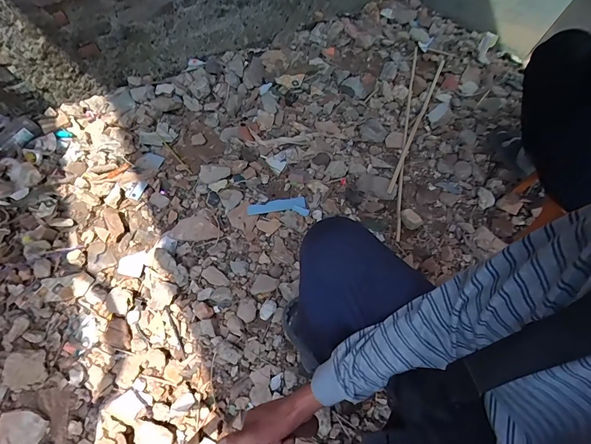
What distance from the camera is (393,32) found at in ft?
5.759

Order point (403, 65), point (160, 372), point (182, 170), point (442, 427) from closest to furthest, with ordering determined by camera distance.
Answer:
point (442, 427)
point (160, 372)
point (182, 170)
point (403, 65)

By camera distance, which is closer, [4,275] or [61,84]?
[4,275]

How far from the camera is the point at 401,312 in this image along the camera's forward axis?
50.0 centimetres

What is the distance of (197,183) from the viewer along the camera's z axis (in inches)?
49.09

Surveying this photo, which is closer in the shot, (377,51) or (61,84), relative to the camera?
(61,84)

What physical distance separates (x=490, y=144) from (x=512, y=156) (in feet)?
0.284

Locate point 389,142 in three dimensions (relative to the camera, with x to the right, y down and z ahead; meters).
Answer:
(0.370, -0.312, 1.354)

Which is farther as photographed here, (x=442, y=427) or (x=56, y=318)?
(x=56, y=318)

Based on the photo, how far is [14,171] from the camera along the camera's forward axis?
1.221 meters

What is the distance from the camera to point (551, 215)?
1.096 metres

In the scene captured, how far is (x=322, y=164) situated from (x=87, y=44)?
102.7 cm

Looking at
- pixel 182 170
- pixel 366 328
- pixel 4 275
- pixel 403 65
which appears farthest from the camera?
pixel 403 65

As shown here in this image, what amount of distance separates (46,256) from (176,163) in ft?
1.718

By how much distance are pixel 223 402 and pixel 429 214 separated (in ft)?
2.836

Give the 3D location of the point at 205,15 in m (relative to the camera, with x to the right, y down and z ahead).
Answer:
(-0.398, -0.917, 1.527)

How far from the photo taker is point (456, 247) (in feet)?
3.589

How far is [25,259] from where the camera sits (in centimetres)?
105.7

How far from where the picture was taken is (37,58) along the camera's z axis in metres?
1.267

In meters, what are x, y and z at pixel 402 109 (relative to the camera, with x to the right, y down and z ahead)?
(0.454, -0.479, 1.460)

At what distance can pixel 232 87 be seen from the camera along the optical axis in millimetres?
1561

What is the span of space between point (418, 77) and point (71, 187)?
1.480 meters

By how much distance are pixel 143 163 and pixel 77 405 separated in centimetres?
80.8
